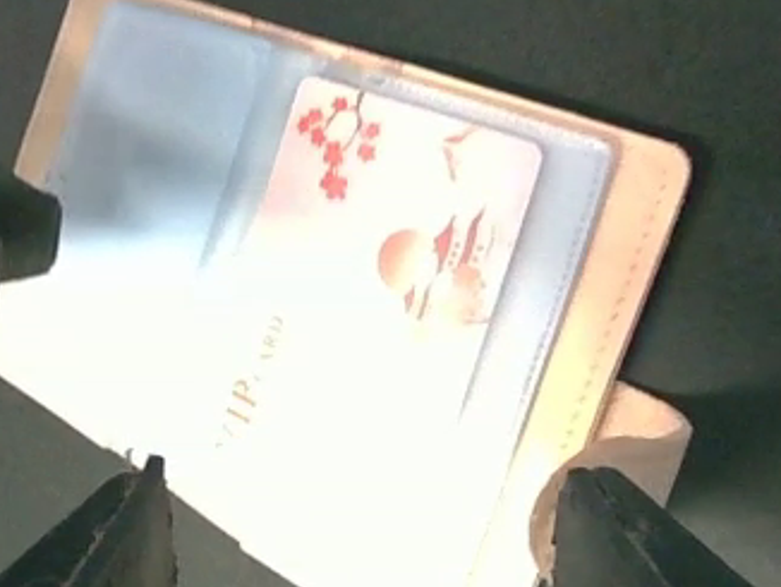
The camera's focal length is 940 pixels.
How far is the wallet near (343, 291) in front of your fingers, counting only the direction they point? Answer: Approximately 3.4 inches
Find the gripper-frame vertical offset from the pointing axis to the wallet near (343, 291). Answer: 1.1 inches down
